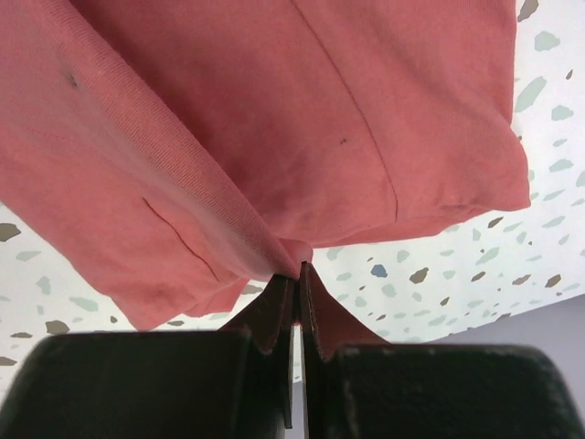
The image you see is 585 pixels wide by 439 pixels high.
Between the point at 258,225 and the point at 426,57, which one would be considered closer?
the point at 258,225

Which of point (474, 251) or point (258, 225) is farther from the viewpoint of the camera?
point (474, 251)

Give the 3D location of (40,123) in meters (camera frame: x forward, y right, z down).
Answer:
(0.154, -0.113, -0.044)

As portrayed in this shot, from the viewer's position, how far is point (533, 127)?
21.3 centimetres

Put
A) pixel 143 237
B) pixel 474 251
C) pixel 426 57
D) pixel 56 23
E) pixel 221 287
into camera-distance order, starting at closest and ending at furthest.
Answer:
pixel 56 23
pixel 426 57
pixel 143 237
pixel 221 287
pixel 474 251

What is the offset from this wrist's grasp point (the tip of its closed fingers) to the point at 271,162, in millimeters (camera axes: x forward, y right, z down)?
(43, -13, -51)

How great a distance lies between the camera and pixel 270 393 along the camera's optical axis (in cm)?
5.4

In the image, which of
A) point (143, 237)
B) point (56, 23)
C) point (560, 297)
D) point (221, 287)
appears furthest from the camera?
point (560, 297)

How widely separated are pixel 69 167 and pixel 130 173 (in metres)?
0.034

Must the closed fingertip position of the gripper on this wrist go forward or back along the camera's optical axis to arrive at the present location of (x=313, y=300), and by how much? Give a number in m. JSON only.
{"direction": "back", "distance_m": 0.050}

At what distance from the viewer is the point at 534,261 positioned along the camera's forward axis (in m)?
0.311

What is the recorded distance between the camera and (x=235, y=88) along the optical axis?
0.536 feet

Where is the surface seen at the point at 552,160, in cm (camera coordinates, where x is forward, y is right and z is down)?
(23.4, 16.7, -4.3)

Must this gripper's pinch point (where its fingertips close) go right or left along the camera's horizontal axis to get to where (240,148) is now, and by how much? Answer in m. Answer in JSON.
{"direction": "left", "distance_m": 0.029}

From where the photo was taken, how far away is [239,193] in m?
0.128

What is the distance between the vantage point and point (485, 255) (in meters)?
0.294

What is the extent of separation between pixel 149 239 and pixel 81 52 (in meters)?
0.117

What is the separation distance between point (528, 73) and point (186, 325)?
286 millimetres

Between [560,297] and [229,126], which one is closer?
[229,126]

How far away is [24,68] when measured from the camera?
0.133 metres

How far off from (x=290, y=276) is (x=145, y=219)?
11.5 cm

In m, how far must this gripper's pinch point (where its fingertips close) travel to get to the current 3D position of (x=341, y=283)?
0.145

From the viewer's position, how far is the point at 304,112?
17.7cm

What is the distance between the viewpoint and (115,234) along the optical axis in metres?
0.206

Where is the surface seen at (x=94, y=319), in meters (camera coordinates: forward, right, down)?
(0.266, -0.153, 0.071)

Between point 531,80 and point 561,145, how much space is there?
60mm

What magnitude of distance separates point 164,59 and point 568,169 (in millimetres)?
259
